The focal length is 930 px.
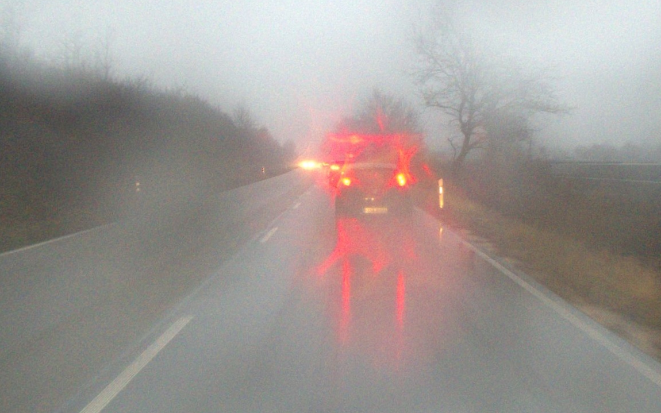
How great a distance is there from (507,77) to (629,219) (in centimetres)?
2982

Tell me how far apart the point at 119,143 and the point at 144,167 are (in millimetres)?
14070

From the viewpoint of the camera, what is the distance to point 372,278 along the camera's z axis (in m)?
18.7

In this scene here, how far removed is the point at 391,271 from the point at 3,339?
444 inches

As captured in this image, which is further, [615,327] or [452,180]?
[452,180]

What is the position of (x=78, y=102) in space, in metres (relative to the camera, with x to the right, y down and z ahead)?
(-9.86, -3.90, 36.88)

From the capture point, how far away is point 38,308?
1003 centimetres

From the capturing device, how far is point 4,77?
29.5 meters

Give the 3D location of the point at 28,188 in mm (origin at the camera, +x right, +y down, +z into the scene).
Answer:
(-8838, -508, 27834)

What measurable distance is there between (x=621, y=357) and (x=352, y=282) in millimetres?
11449

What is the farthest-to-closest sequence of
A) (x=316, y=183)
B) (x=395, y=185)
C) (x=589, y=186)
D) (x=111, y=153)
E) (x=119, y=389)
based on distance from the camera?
1. (x=316, y=183)
2. (x=111, y=153)
3. (x=589, y=186)
4. (x=395, y=185)
5. (x=119, y=389)

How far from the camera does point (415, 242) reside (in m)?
18.5

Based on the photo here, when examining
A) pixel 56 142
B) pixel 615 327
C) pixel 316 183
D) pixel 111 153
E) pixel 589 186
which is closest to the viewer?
pixel 615 327

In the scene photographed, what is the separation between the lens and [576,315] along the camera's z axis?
9.42 meters

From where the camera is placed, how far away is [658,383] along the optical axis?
6.74 metres

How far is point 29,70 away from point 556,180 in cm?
1697

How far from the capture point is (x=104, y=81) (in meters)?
39.5

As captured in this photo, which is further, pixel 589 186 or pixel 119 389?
pixel 589 186

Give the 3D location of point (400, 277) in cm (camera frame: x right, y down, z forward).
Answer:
(142, 136, 1869)

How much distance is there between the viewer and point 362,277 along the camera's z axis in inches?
733

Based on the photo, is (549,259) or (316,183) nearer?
(549,259)

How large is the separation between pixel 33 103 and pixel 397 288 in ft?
57.6

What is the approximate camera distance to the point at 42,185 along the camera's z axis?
97.1ft
